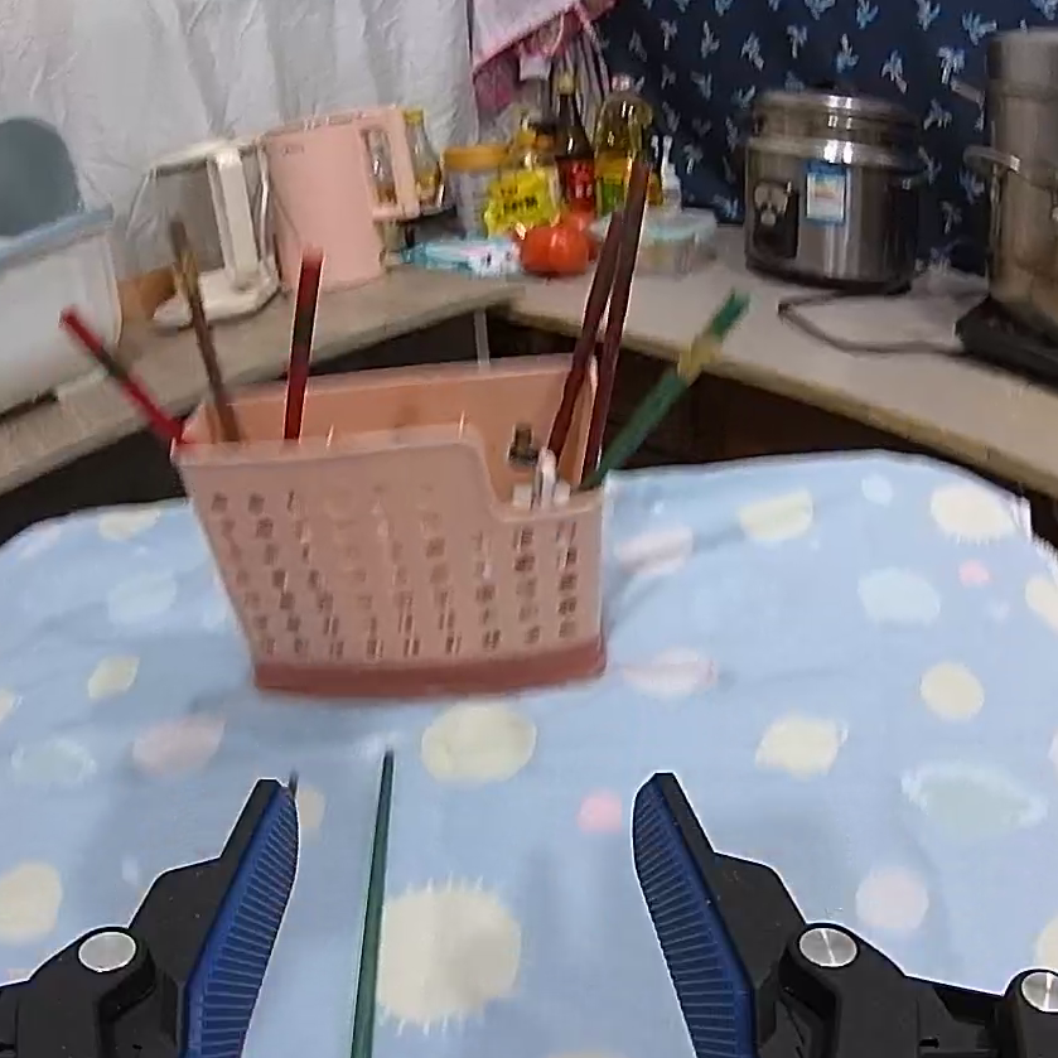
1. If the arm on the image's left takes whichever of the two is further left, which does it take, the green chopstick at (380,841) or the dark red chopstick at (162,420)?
the dark red chopstick
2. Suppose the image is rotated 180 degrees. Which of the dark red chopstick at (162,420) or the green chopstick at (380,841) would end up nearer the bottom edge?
the dark red chopstick
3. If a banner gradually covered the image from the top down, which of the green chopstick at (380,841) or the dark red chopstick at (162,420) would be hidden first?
the dark red chopstick
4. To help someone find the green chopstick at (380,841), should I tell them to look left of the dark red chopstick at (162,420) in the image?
no
